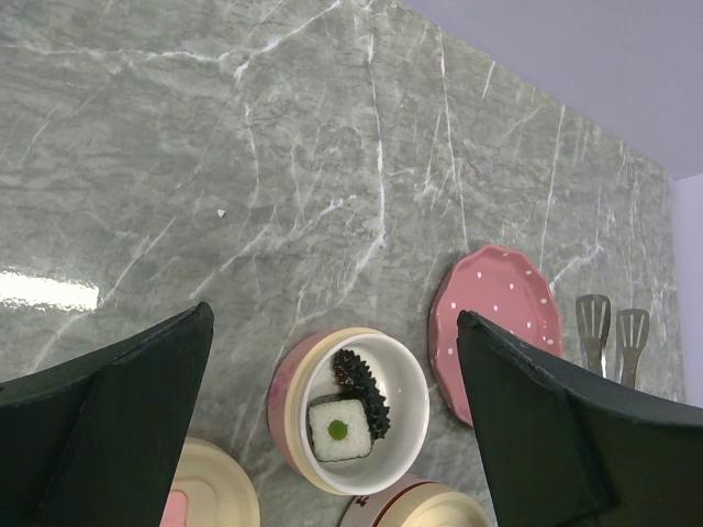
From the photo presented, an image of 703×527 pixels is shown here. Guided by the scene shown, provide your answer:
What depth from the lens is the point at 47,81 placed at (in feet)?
0.88

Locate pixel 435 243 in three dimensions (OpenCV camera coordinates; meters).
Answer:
(0.086, -0.023, 0.433)

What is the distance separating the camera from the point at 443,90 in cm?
47.0

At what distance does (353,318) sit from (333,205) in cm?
9.9

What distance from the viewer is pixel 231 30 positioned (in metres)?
0.34

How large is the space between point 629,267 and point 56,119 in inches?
28.60

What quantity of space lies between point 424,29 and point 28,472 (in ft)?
1.68

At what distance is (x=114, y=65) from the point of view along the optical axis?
29.1 cm

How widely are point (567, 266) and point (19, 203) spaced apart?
1.865ft

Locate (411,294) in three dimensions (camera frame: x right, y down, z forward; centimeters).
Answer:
(5.8, 2.7, 40.7)

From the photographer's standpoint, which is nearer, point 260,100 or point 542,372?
point 542,372

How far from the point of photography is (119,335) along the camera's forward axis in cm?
27.1

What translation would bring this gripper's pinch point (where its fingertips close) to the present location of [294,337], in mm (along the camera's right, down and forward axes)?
(-37, 38, 187)

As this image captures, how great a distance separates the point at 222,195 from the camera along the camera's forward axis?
0.32m

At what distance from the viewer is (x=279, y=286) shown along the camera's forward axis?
335mm

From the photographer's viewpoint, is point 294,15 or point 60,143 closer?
point 60,143

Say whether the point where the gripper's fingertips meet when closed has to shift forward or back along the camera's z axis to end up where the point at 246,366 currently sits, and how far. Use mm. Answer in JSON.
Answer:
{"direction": "forward", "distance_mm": 164}

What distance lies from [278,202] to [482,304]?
237 millimetres

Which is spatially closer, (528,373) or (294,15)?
(528,373)

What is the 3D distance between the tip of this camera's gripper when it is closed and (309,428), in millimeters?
183

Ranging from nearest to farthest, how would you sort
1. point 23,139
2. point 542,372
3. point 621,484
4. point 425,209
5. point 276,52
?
point 621,484
point 542,372
point 23,139
point 276,52
point 425,209

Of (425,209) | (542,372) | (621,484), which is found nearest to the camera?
(621,484)

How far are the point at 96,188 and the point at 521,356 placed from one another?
0.28 meters

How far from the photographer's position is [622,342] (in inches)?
23.90

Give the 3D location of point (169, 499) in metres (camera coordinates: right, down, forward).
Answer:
(-0.109, 0.141, 0.257)

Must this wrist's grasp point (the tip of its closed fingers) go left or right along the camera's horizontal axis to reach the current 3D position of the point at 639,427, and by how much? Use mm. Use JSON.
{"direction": "right", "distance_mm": 44}

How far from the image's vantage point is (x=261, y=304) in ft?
1.07
